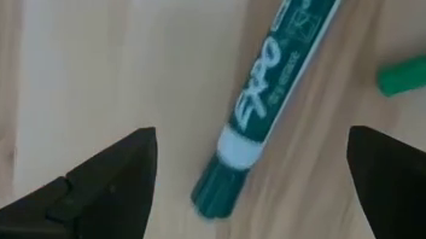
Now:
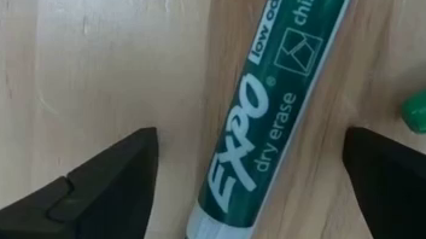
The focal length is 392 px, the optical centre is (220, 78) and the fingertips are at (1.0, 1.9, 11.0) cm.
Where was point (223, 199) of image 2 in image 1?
[243, 121]
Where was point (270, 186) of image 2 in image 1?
[277, 116]
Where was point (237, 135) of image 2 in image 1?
[257, 78]
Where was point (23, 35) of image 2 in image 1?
out of view
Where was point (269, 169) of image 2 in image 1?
[277, 103]
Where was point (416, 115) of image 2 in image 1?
[387, 79]
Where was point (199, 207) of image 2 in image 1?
[228, 125]
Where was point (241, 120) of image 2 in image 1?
[261, 68]
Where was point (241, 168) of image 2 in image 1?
[258, 100]
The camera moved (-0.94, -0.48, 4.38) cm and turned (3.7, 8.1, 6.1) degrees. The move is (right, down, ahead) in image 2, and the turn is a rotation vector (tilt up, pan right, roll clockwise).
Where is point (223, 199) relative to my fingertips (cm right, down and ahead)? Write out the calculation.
Same point in image 1: (243, 121)
Lens distortion: small
Corrected for the turn = (243, 121) rotated by (-3.7, -8.1, -6.1) degrees = (193, 147)
Shift in y = 147 - 199 = -52 px
Pixels from centre = 147 - 78 = 69 px
Depth = (focal length · move down - pixels from centre · move ahead) / shift = (392 · (-0.48) - 69 · 4.38) / (-52) = (-188.16 - 302.22) / (-52) = -490.38 / (-52) = 9.4 cm
Right of the camera = (x - centre x) · depth / focal length = (223 - 220) · 9.4 / 392 = 0.1 cm
Down from the camera = (y - centre y) · depth / focal length = (199 - 78) · 9.4 / 392 = 2.9 cm
From the fingertips = (right, down, depth) - fingertips = (0.1, 2.9, 9.4) - (1.0, 1.9, 11.0) = (-0.9, 1.0, -1.6) cm
If I closed now, would that point be between the fingertips? yes
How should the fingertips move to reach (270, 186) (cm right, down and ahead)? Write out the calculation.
Same point in image 1: (277, 116)
Lens distortion: small
Corrected for the turn = (277, 116) rotated by (-3.7, -8.1, -6.1) degrees = (227, 138)
Shift in y = 138 - 186 = -48 px
Pixels from centre = 138 - 78 = 60 px
Depth = (focal length · move down - pixels from centre · move ahead) / shift = (392 · (-0.48) - 60 · 4.38) / (-48) = (-188.16 - 262.8) / (-48) = -450.96 / (-48) = 9.4 cm
Right of the camera = (x - centre x) · depth / focal length = (270 - 220) · 9.4 / 392 = 1.2 cm
Down from the camera = (y - centre y) · depth / focal length = (186 - 78) · 9.4 / 392 = 2.6 cm
From the fingertips = (right, down, depth) - fingertips = (1.2, 2.6, 9.4) - (1.0, 1.9, 11.0) = (0.2, 0.7, -1.6) cm
If I closed now, would that point be between the fingertips? yes
